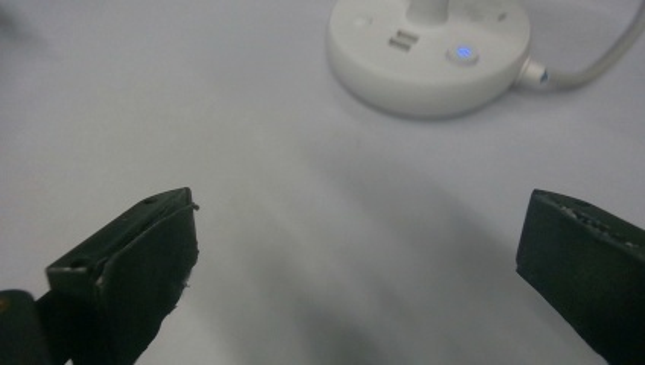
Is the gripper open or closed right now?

open

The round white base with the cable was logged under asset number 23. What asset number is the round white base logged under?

23

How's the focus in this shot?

soft, background is blurry

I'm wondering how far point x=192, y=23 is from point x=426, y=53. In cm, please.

18.4 centimeters

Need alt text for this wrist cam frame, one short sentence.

Two dark gripper fingers over a pale surface, with a round white base and its cable at the top.

